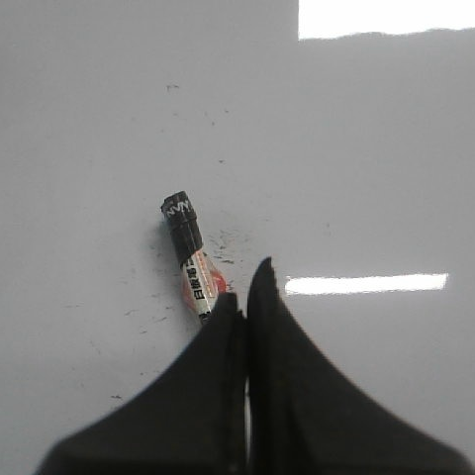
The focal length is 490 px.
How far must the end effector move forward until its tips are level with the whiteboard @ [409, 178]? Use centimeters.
23.6 centimetres from the fingertips.
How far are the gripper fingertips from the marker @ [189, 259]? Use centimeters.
About 20.0 centimetres from the marker @ [189, 259].
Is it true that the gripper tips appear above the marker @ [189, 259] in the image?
No.
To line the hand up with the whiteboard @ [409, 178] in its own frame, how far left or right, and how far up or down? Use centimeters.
Move the gripper 11.6 centimetres to the right and 2.4 centimetres down.
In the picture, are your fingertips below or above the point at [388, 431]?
The fingertips appear above the point at [388, 431] in the picture.
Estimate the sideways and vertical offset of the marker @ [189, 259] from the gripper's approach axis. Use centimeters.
To center the marker @ [189, 259] on the tool axis, the gripper moves 3.6 centimetres to the left and 6.3 centimetres down.
